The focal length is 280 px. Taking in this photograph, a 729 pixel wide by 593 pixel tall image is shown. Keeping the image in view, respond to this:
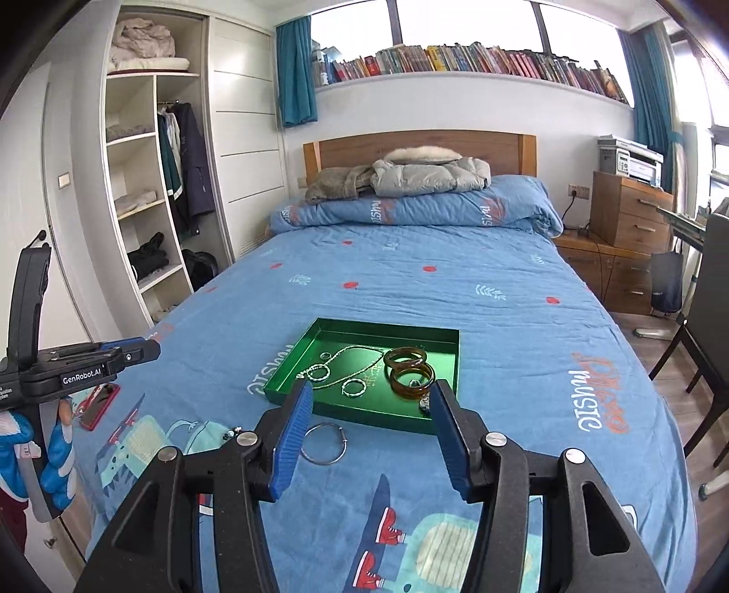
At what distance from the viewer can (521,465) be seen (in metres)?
0.064

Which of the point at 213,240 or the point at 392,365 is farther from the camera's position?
the point at 213,240

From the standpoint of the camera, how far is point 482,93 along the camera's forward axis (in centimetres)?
127.3

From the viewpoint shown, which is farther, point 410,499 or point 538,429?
point 538,429

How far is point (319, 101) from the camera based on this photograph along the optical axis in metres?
1.585

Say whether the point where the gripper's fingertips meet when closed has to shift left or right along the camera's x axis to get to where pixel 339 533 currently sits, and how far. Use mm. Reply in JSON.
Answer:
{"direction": "left", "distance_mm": 38}

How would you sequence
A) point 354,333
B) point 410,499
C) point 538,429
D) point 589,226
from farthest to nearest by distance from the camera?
point 589,226 > point 354,333 > point 538,429 > point 410,499

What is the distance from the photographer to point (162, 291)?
1430 mm

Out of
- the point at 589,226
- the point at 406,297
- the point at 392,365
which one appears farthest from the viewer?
the point at 589,226

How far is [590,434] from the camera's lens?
0.975 ft

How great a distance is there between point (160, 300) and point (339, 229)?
4.234 feet

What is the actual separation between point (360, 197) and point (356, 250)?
0.484 metres

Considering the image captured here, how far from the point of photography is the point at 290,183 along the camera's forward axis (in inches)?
78.27

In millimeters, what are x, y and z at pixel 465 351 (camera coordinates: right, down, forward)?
(181, 76, 514)

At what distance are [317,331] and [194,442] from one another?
1.125ft

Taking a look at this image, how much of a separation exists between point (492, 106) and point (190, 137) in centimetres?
181.5

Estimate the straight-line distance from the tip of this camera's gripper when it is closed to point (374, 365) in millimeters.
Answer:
378

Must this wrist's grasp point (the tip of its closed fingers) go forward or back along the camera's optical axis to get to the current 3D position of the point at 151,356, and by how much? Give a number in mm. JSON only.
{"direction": "forward", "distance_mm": 65}

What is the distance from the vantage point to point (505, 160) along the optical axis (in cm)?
142.2

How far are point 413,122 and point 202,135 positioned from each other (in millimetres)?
1315

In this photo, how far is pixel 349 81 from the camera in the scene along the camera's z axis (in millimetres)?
1459

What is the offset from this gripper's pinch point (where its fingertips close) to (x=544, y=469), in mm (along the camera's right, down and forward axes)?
(53, 13, -64)

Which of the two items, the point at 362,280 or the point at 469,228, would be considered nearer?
the point at 362,280

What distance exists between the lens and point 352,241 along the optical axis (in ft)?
3.872

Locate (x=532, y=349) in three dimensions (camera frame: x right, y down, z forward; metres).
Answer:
(0.321, 0.075, 0.492)

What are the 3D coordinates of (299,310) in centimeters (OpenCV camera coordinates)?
(-18.5, -0.1, 70.4)

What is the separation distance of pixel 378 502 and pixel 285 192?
2.169 metres
